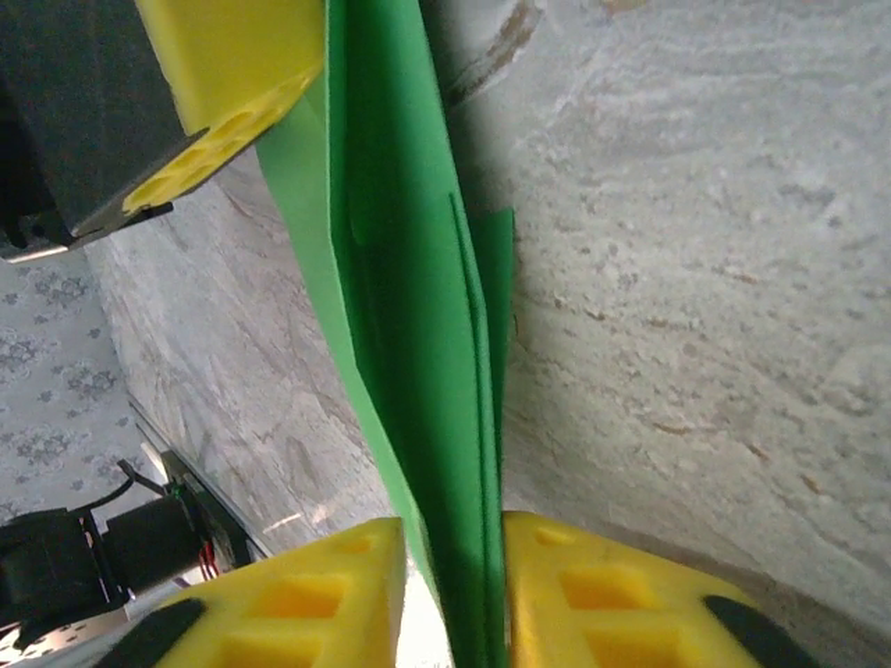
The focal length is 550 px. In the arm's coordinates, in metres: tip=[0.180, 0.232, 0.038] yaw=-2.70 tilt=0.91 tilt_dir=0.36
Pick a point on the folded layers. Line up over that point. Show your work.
Folded layers: at (403, 320)
Where the gripper would land: (453, 540)
Offset right in the image ≈ -0.028 m
Offset up in the image ≈ 0.030 m
Image right, in the arm's axes = (cos(yaw), sin(yaw)) = (cos(-2.70), sin(-2.70)) = (-0.904, -0.427)
Image up, in the arm's axes = (-sin(yaw), cos(yaw)) = (0.427, -0.904)
Move = offset right × image right + offset up × image up = -0.028 × (-0.904, -0.427) + 0.030 × (0.427, -0.904) = (0.038, -0.015) m
Goal = tip + move = (0.180, 0.232) + (0.038, -0.015) = (0.218, 0.217) m
Distance to move = √(0.038² + (-0.015)²) = 0.041 m
Lined up before moving (within 0.02 m)? 0.041 ≥ 0.02, so no
